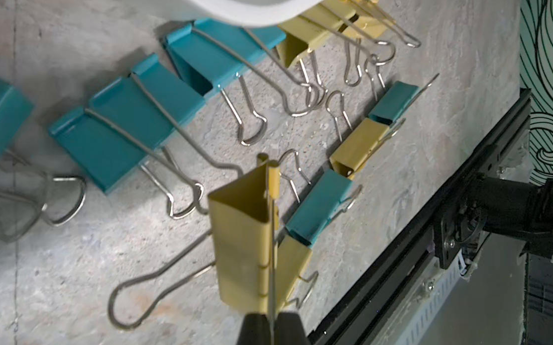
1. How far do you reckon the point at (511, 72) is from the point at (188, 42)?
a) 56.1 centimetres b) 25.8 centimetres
a
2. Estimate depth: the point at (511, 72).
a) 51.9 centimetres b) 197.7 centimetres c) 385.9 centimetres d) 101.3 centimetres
a
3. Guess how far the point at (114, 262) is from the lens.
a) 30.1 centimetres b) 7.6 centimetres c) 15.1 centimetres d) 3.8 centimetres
c
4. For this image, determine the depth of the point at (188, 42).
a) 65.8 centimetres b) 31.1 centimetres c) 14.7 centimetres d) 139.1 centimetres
c
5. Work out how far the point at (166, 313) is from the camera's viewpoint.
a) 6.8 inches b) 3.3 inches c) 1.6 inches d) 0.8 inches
a
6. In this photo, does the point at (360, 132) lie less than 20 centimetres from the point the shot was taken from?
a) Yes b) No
b
